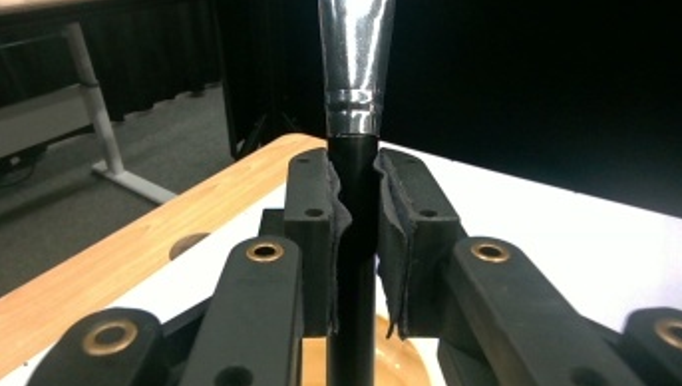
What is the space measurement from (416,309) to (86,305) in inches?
12.57

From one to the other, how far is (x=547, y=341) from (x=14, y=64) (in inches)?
70.06

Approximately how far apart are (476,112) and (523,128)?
0.081m

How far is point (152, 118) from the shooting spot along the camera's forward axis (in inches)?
89.73

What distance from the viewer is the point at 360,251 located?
0.331 feet

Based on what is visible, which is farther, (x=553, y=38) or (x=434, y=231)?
(x=553, y=38)

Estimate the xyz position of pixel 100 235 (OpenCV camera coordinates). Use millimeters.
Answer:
(-820, 146, 1421)

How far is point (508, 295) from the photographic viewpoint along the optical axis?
0.064 m

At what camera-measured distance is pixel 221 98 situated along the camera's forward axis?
8.360 feet

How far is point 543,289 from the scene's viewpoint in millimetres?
66

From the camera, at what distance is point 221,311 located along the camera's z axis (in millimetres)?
59

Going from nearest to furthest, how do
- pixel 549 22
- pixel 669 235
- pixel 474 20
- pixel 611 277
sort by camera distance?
pixel 611 277 → pixel 669 235 → pixel 549 22 → pixel 474 20

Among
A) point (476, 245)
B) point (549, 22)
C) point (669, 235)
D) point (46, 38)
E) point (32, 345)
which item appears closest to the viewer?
point (476, 245)

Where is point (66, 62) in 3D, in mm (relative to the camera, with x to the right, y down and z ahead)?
(-989, -470, 1510)

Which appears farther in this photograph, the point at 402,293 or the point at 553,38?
the point at 553,38

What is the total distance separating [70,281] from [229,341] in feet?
1.166

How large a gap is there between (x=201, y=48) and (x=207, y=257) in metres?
2.429

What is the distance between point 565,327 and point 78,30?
170.9 cm

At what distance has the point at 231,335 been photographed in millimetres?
55

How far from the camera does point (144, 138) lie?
206.4cm

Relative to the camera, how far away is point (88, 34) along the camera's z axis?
192.3 cm

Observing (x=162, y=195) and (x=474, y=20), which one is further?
(x=162, y=195)

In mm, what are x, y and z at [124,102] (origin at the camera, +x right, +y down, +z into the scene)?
(-1117, -466, 2173)
